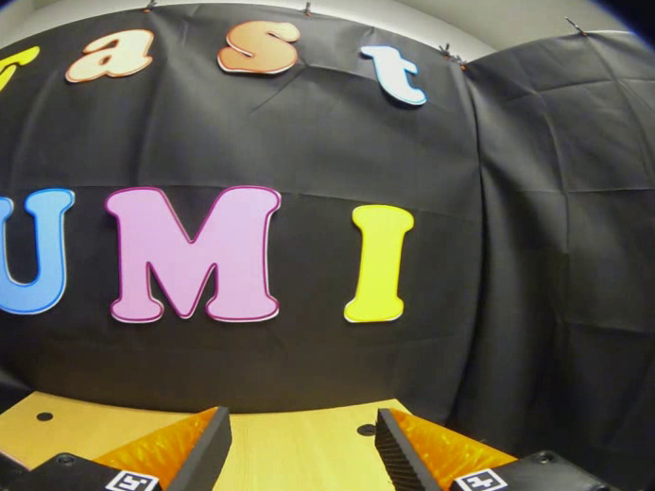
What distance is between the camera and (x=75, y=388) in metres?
0.49

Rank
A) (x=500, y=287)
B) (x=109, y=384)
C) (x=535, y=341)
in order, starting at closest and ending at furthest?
(x=109, y=384) < (x=535, y=341) < (x=500, y=287)

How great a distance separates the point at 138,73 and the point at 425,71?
861mm

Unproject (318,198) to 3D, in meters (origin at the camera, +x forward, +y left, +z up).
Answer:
(0.649, 0.019, 0.116)

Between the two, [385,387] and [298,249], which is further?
[385,387]

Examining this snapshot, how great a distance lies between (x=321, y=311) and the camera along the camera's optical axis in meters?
0.65

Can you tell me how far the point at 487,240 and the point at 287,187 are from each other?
62.7 centimetres

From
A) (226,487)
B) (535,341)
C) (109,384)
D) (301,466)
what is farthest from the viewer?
(535,341)

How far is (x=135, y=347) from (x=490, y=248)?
3.265 ft

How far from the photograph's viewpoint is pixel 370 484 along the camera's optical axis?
38.9 centimetres

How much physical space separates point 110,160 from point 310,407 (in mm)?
825

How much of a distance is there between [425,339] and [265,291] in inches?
18.31

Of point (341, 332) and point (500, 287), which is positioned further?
point (500, 287)

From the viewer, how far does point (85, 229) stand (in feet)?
1.55

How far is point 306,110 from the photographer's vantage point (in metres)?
0.65

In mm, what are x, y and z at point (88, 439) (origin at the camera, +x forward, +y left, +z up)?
(374, 535, -484)

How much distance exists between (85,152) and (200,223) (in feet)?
1.11

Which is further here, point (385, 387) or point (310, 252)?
point (385, 387)

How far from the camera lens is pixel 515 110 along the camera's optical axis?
790 mm

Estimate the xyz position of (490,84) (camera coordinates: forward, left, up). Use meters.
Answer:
(0.870, -0.632, 0.714)

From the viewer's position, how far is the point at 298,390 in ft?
2.14

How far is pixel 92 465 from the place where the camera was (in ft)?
0.15

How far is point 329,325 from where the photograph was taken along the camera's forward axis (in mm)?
657
